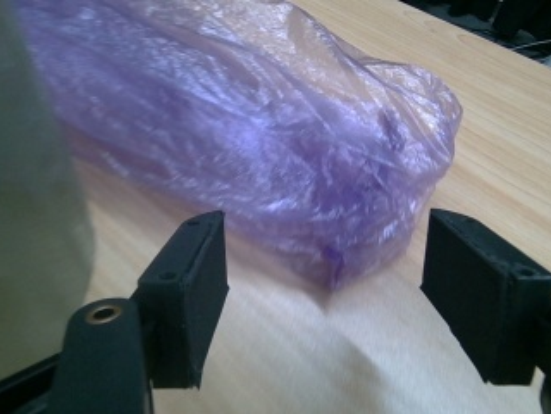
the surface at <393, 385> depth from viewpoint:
12 centimeters
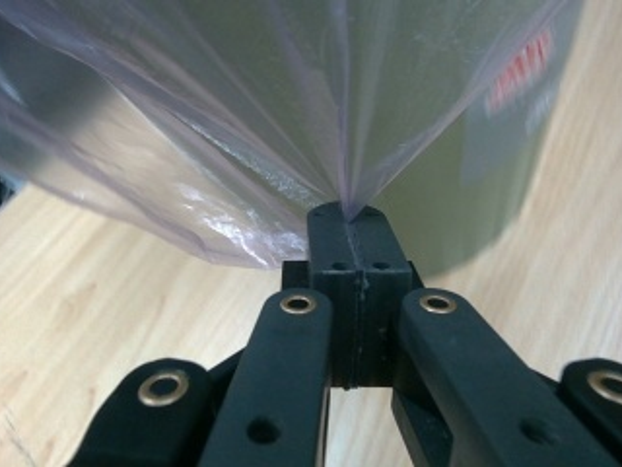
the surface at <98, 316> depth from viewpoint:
27 centimeters
